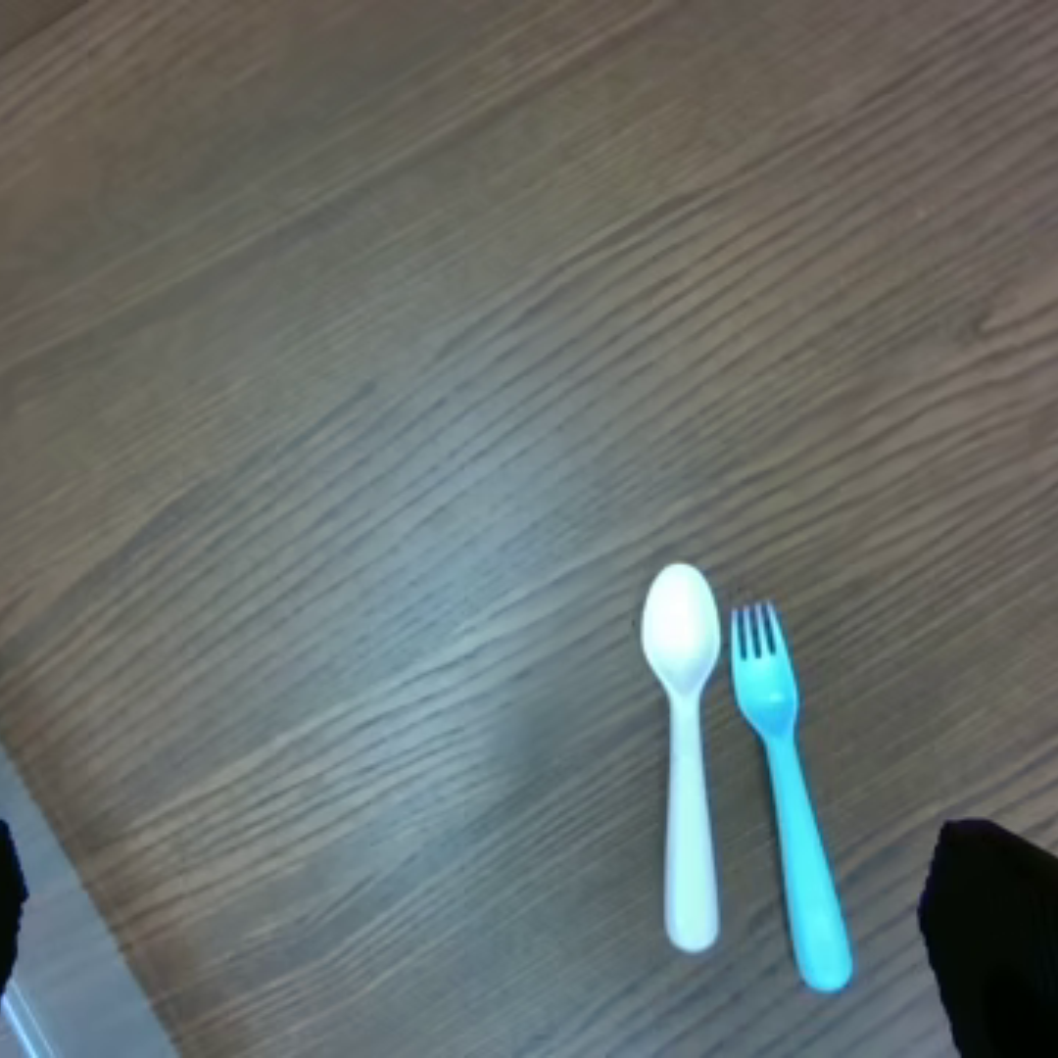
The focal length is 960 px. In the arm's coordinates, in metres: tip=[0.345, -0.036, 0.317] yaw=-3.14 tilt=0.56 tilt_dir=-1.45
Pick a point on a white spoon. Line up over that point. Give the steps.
White spoon: pixel (683, 615)
Spot straight below the gripper: (516, 697)
Offset right in the picture ≈ 0.071 m
Offset up in the picture ≈ 0.035 m
Picture right, in the arm's axes = (cos(yaw), sin(yaw)) = (cos(-3.14), sin(-3.14)) = (-1.000, -0.002)
Picture up, in the arm's axes = (-sin(yaw), cos(yaw)) = (0.002, -1.000)
Move = offset right · picture right + offset up · picture up = 0.071 · (-1.000, -0.002) + 0.035 · (0.002, -1.000) = (-0.071, -0.035) m
New position = tip + move = (0.345, -0.036) + (-0.071, -0.035) = (0.274, -0.071) m
Distance to move = √((-0.071)² + (-0.035)²) = 0.079 m
Lined up to begin with (within 0.02 m)? 0.079 ≥ 0.02, so no
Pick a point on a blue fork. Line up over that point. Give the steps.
Blue fork: pixel (762, 659)
Spot straight below the gripper: (516, 697)
Offset right in the picture ≈ 0.104 m
Offset up in the picture ≈ 0.017 m
Picture right, in the arm's axes = (cos(yaw), sin(yaw)) = (cos(-3.14), sin(-3.14)) = (-1.000, -0.002)
Picture up, in the arm's axes = (-sin(yaw), cos(yaw)) = (0.002, -1.000)
Move = offset right · picture right + offset up · picture up = 0.104 · (-1.000, -0.002) + 0.017 · (0.002, -1.000) = (-0.104, -0.017) m
New position = tip + move = (0.345, -0.036) + (-0.104, -0.017) = (0.241, -0.053) m
Distance to move = √((-0.104)² + (-0.017)²) = 0.105 m
Lined up to begin with (within 0.02 m)? 0.105 ≥ 0.02, so no
